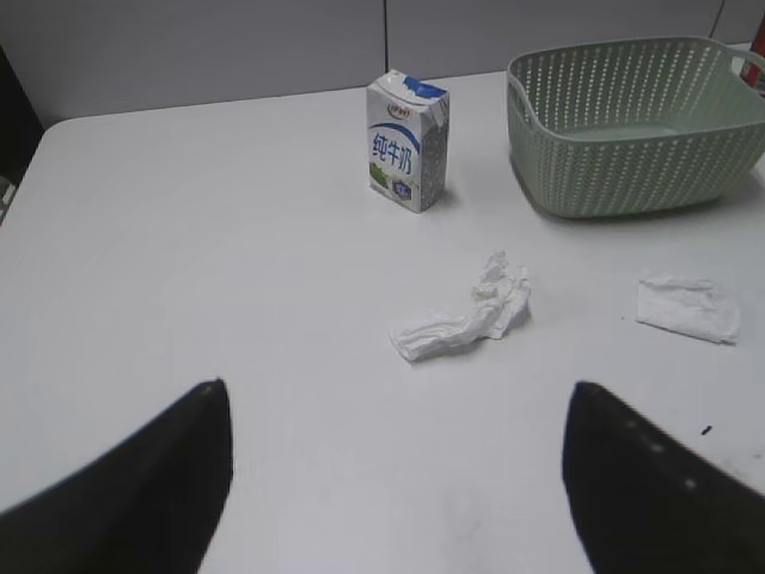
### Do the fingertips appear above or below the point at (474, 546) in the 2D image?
above

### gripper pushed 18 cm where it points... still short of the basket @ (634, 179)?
yes

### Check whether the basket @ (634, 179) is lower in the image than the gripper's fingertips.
no

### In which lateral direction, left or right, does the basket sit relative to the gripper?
right

